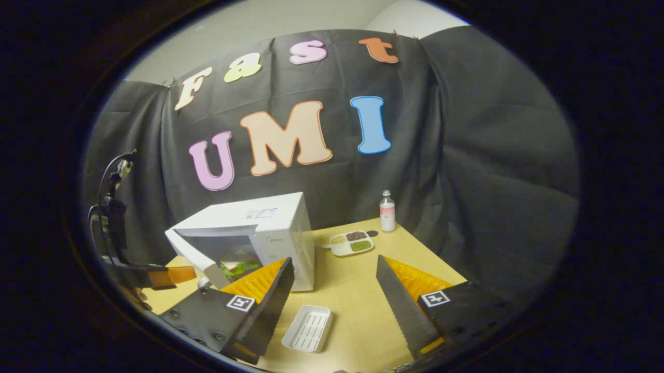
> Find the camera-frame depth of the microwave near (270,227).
31 centimeters
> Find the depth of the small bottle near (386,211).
62 centimeters
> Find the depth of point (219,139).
61 centimeters
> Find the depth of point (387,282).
11 centimeters
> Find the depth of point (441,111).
65 centimeters
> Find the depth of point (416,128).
67 centimeters
